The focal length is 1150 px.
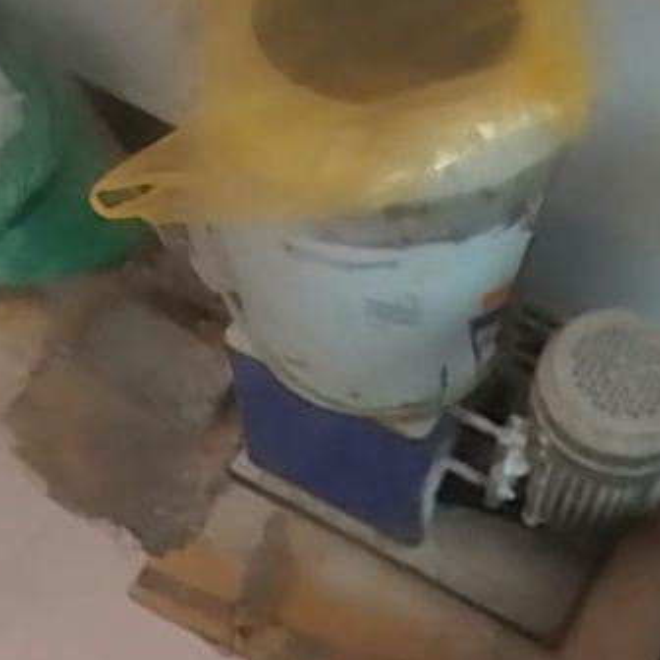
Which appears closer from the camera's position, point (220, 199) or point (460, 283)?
point (220, 199)

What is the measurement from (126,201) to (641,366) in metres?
0.556

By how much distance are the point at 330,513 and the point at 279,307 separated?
0.492m

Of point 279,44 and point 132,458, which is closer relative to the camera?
point 279,44

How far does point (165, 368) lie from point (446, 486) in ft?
1.725

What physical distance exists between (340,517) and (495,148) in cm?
81.6

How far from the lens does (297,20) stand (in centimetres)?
103.1

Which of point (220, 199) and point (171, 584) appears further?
point (171, 584)

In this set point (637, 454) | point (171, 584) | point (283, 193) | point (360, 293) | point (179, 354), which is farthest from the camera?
point (179, 354)

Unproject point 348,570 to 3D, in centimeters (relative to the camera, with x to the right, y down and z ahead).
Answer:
(2.6, 32.3, 155.5)

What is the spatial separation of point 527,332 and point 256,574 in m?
0.483

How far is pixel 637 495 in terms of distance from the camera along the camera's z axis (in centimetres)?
127.2

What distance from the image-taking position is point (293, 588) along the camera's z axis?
154.6 centimetres

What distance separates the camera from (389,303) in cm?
104.3

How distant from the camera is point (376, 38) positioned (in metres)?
1.027

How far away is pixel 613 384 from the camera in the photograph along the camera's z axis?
3.836ft

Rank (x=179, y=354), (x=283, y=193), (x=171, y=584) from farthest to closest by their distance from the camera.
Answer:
(x=179, y=354) → (x=171, y=584) → (x=283, y=193)

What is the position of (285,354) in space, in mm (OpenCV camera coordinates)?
(-48, 26, 1252)

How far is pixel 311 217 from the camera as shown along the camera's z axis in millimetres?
913

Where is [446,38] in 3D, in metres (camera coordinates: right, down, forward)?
(0.103, -0.258, 0.999)

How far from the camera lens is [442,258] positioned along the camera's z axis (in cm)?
98.9

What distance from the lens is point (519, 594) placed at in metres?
1.505

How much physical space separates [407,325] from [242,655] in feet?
2.111
